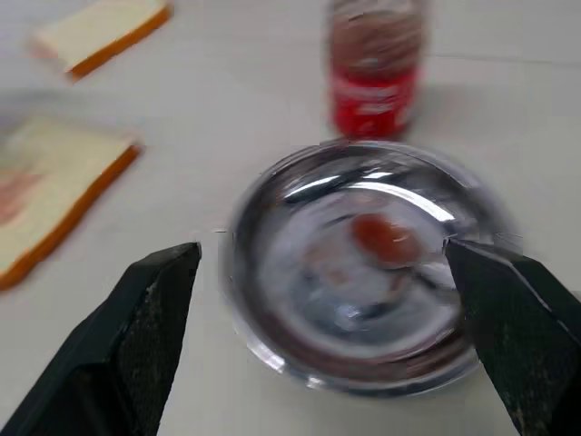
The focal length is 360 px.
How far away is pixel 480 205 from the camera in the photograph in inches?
7.41

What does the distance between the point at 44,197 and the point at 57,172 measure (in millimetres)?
26

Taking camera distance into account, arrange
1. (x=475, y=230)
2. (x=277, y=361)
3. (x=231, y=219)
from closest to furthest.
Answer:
(x=277, y=361), (x=475, y=230), (x=231, y=219)

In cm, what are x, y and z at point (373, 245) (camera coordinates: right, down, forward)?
(4.7, 1.4, 19.1)

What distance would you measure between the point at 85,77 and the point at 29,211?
0.567ft

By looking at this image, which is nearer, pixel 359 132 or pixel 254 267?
pixel 254 267

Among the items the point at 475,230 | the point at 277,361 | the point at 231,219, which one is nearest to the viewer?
the point at 277,361

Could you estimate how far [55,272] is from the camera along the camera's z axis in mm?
220

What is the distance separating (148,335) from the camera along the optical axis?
0.068 meters

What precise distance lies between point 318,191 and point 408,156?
0.055 metres

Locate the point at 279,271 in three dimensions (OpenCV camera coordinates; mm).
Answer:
(-4, 28, 193)

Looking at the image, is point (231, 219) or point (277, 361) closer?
point (277, 361)

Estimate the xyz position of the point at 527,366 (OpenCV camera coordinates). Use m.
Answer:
(0.046, 0.028, 0.067)

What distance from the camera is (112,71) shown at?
1.162 feet

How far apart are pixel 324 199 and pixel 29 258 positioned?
0.621 feet

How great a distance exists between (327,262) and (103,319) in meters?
0.141

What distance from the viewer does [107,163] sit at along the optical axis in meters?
0.262

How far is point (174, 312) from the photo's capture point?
8.1cm

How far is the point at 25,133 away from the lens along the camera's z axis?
0.309 m

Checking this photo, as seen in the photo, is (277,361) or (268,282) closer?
(277,361)

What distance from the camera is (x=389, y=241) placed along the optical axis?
19.0cm

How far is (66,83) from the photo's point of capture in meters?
0.353
